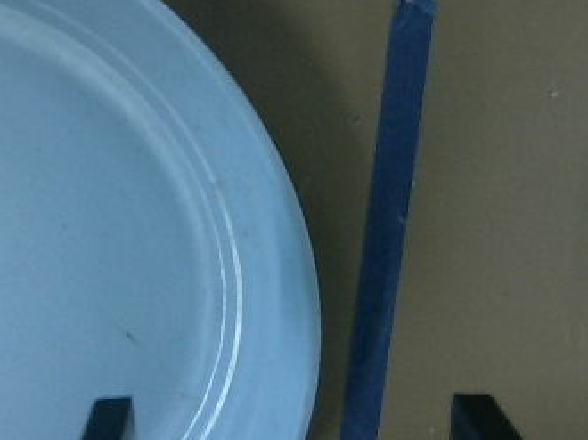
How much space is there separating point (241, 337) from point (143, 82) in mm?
67

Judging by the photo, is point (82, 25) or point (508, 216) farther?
point (508, 216)

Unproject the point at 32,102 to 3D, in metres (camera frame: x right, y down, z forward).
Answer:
(-0.062, -0.028, 0.191)

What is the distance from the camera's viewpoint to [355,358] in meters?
0.218

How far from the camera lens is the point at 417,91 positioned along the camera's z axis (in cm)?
19.7

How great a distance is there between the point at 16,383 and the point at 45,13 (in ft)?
0.317

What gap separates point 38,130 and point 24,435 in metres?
0.082

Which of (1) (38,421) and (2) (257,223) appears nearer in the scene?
(2) (257,223)

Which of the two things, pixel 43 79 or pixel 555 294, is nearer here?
pixel 43 79

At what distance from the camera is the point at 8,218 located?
0.656 ft

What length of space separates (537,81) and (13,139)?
0.411ft

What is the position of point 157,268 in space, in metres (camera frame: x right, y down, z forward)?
(-0.034, 0.012, 0.205)

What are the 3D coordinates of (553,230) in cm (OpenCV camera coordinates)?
(6.3, 0.2, 20.9)

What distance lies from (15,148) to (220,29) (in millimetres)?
57

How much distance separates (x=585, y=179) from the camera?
20.6 centimetres

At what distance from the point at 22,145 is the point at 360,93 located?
8.2 centimetres

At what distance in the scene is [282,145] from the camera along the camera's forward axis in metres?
0.200

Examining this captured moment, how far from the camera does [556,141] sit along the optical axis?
203 mm

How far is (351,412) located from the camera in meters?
0.222

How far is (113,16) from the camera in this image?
172 mm

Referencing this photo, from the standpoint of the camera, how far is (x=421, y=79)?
0.645 ft
